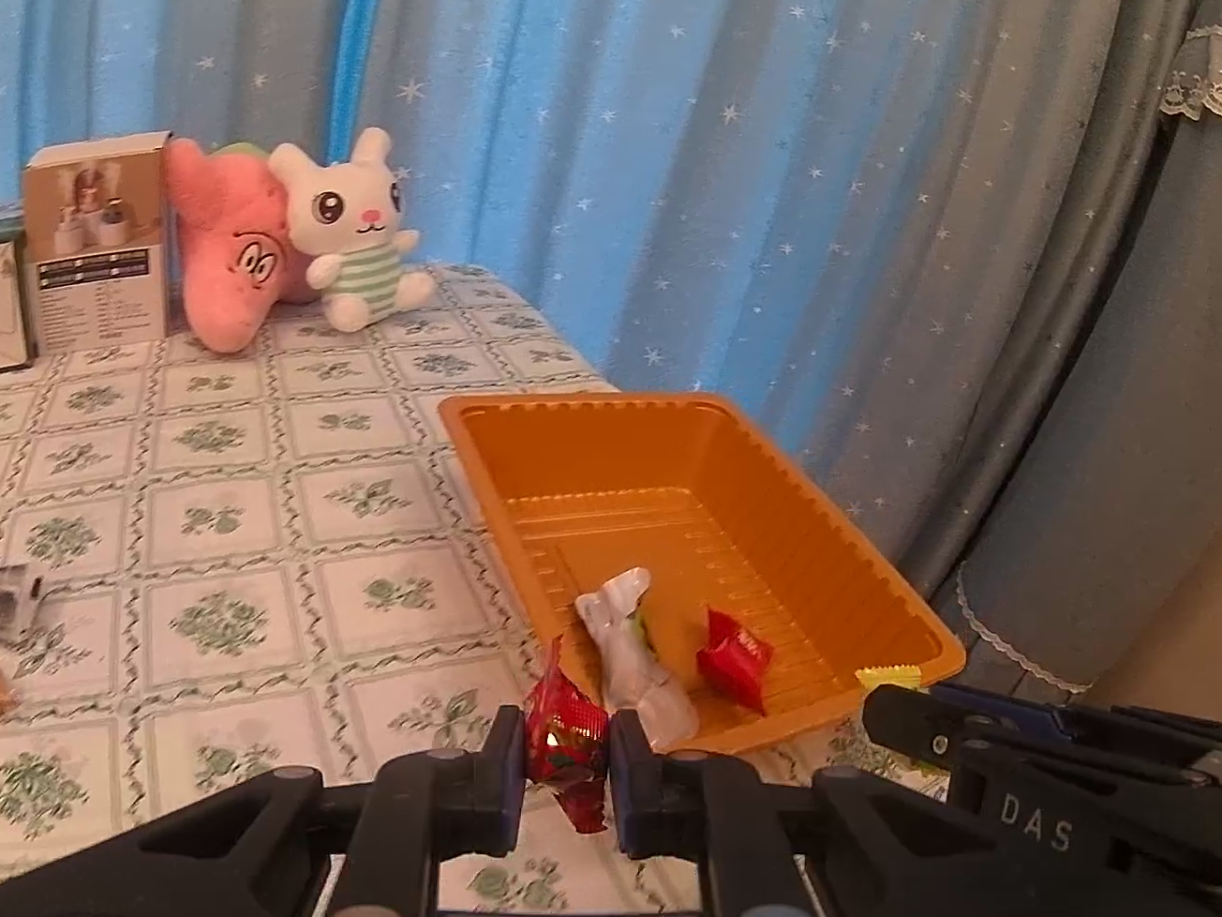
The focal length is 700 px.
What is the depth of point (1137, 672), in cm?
105.6
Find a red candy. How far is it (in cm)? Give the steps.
Position in the image: (732, 661)
Endpoints: (718, 689), (753, 634)
Span in the image = √((753 - 718)² + (689 - 634)²) = 65 px
True span ≈ 3.4 cm
Depth = focal length × true span / span in the image = 700 × 3.4 / 65 = 36.6 cm
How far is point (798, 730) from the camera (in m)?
0.273
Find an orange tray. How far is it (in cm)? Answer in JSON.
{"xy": [591, 487], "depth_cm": 48.2}
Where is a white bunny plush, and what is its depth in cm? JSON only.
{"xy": [342, 208], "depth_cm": 53.9}
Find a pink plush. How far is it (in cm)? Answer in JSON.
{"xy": [243, 263], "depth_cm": 54.3}
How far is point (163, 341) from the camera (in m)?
0.546
